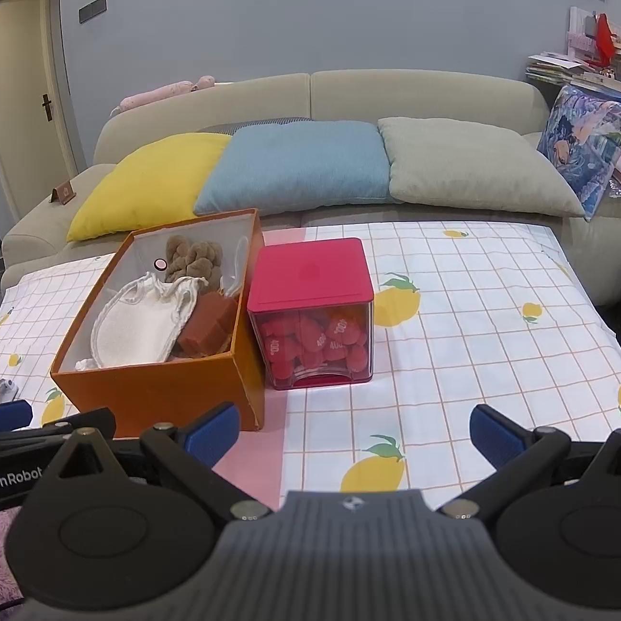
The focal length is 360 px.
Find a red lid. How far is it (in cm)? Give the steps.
Position in the image: (312, 274)
Edge pixels: (252, 279), (367, 269)
Apparent span = √((367 - 252)² + (279 - 269)²) = 115 px
Actual span ≈ 11.7 cm
Depth = focal length · actual span / apparent span = 360 · 11.7 / 115 = 36.6 cm
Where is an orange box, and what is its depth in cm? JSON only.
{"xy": [176, 390], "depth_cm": 29.1}
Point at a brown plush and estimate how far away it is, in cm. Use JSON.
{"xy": [187, 258], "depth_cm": 44.3}
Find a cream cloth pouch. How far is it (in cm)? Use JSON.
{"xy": [139, 325], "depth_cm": 36.2}
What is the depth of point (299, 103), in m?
1.133
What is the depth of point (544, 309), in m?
0.477
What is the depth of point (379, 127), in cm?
87.4
